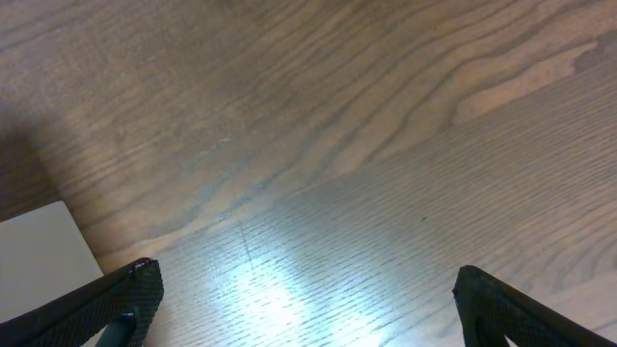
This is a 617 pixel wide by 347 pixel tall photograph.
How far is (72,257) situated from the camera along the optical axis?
25.6 cm

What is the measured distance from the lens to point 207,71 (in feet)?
0.791

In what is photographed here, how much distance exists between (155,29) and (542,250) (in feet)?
1.206

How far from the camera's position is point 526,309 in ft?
0.219

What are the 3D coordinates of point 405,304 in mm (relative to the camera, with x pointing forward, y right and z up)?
(279, 89, -118)

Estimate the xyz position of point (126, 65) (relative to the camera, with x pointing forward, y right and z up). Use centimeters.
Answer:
(23.9, -13.8, 8.3)

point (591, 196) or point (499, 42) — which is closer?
point (499, 42)

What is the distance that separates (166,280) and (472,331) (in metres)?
0.255

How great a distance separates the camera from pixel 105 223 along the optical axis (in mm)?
262

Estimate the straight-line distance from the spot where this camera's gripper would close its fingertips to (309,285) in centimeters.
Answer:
19.1

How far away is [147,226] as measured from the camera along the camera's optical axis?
0.263 meters

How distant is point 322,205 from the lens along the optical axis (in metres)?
0.262

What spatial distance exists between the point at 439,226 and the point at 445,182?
0.039 m

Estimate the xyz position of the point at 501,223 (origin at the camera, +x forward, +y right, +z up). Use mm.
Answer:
(266, 168, -44)

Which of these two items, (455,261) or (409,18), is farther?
(455,261)

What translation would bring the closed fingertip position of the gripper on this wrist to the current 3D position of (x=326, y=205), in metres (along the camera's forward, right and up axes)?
(0.167, 0.017, 0.007)

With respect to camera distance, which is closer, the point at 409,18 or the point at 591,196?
the point at 409,18

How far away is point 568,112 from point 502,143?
5.7cm

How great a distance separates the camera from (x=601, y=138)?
0.254m

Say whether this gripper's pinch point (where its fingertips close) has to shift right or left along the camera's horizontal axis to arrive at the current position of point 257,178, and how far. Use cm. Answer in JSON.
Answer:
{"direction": "left", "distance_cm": 3.9}

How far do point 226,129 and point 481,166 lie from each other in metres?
0.211

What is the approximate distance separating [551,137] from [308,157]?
0.657 feet

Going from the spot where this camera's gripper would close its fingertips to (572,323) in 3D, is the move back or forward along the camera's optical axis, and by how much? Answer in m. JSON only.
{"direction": "back", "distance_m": 0.032}

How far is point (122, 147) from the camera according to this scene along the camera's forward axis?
251 mm

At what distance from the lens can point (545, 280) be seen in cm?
27.6
